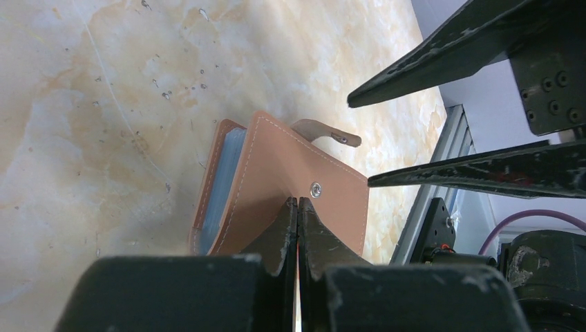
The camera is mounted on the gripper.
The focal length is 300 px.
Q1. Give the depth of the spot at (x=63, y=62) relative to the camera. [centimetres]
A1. Depth: 11.0 cm.

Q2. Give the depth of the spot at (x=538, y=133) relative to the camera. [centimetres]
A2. Depth: 13.4 cm.

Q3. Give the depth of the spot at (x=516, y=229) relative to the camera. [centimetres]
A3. Depth: 52.7 cm.

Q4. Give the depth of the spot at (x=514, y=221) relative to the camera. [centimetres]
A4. Depth: 52.6 cm.

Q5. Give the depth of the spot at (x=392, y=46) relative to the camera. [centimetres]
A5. Depth: 32.7 cm.

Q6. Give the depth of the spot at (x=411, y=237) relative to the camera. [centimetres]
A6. Depth: 30.7 cm.

